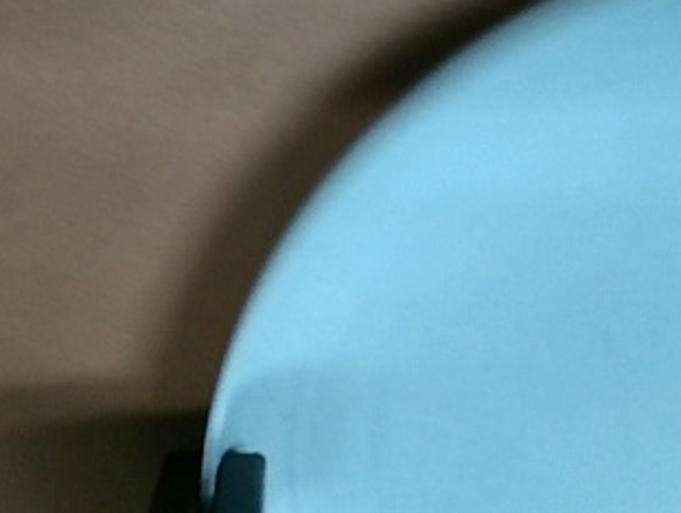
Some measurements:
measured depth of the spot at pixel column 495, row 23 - 5.7 inches.
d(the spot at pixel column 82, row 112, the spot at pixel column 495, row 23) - 2.8 inches.
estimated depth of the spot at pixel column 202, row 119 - 5.3 inches.
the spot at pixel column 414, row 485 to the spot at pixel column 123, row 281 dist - 2.9 inches.
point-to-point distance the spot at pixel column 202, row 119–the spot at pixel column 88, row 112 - 0.7 inches.
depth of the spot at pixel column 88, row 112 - 5.0 inches.
